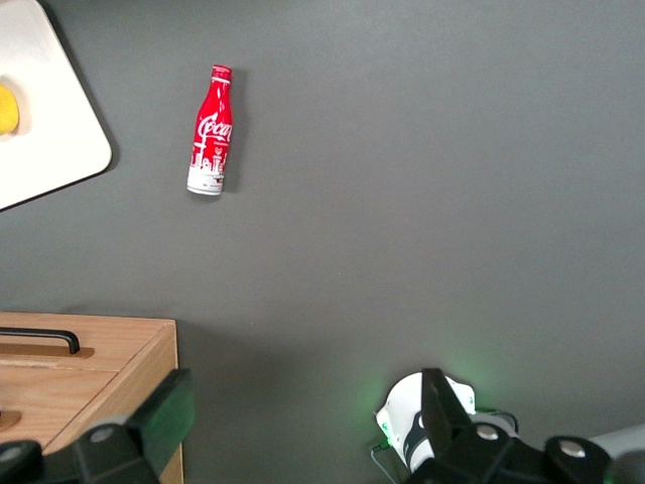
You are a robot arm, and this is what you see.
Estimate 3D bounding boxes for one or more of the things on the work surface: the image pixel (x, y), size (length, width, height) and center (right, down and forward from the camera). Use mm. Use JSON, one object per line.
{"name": "red Coca-Cola bottle", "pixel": [214, 122], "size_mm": [183, 50, 41], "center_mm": [-162, -164, 581]}

